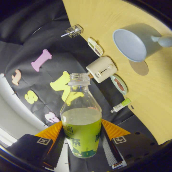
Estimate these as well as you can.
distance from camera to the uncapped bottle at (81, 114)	8.8 centimeters
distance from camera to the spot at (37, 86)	80.2 centimeters
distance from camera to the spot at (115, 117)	93.9 centimeters
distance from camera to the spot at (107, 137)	7.1 centimeters
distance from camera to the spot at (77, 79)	10.0 centimeters
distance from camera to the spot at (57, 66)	74.2 centimeters
